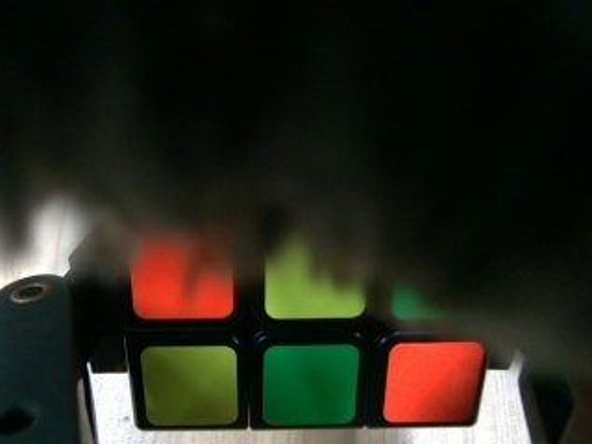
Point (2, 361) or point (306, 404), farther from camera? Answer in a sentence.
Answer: I'd go with point (306, 404).
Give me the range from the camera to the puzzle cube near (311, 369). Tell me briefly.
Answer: Depth: 73 mm.
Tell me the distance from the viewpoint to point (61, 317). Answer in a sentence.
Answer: I'd estimate 59 mm.
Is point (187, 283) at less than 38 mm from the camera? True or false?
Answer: False
